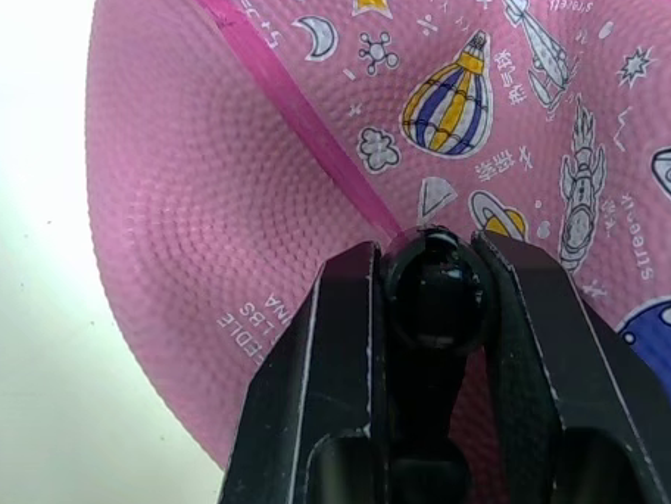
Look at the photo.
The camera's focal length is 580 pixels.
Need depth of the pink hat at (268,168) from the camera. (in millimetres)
Roughly 100 millimetres.
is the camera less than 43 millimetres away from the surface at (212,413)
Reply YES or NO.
NO.
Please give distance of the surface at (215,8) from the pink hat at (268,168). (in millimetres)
About 29 millimetres.
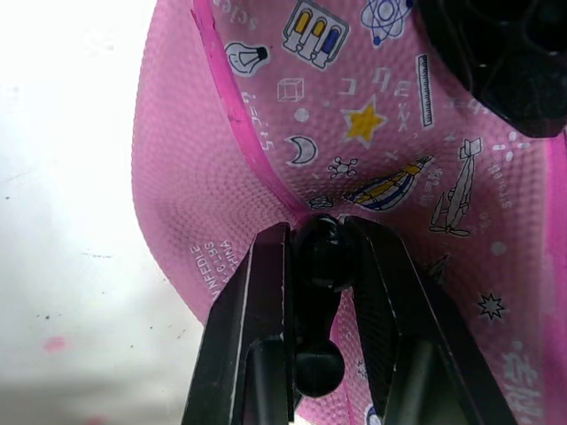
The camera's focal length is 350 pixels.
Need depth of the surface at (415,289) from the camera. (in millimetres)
Roughly 67 millimetres.
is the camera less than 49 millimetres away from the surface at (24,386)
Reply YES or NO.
NO.
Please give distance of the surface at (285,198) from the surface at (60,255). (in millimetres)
About 84 millimetres.
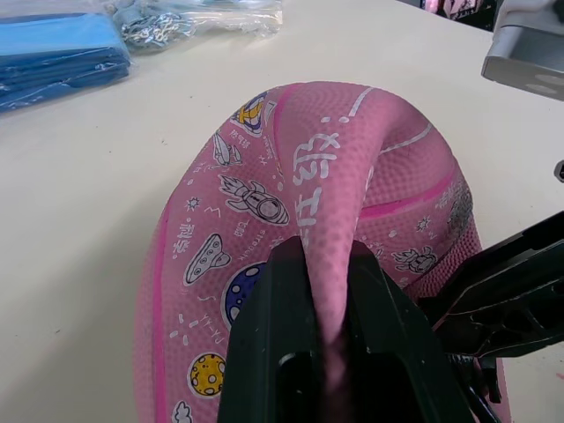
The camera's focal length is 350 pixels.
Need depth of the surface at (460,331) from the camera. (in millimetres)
Roughly 117 millimetres.
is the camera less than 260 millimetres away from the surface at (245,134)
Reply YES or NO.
YES.
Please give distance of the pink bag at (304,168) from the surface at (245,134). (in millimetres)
About 59 millimetres.
